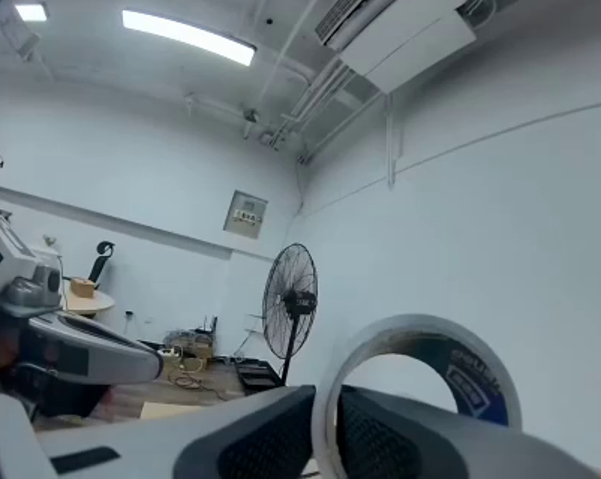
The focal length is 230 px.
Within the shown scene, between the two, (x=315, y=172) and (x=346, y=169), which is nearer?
(x=346, y=169)

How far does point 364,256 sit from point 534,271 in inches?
42.21

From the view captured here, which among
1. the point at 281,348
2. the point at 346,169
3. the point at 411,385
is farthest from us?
the point at 346,169

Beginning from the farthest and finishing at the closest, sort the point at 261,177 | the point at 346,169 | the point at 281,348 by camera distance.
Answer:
the point at 261,177 → the point at 346,169 → the point at 281,348

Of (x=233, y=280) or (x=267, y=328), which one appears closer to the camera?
(x=267, y=328)

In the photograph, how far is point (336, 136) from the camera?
2647 millimetres

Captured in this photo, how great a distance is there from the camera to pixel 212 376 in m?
2.033

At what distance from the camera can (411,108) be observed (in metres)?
1.630

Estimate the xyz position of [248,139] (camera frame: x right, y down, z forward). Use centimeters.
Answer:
(-71.5, -135.3, 300.8)

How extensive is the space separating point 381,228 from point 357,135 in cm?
127.9

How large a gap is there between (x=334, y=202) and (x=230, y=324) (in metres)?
1.915

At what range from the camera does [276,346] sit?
1449 millimetres

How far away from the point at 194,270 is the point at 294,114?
7.075ft

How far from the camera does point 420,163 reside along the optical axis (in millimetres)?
1370

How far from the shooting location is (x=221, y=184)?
9.255 feet

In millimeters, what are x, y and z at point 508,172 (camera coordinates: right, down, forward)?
(947, -353, 800)

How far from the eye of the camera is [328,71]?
1892mm

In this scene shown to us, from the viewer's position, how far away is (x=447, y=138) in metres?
1.214

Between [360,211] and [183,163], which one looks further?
[183,163]

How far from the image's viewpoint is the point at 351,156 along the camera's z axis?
7.457 feet

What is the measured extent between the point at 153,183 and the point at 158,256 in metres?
0.861

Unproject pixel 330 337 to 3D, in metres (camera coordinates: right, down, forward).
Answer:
(0.225, 0.757, 1.625)

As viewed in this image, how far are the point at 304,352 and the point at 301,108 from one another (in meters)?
2.572
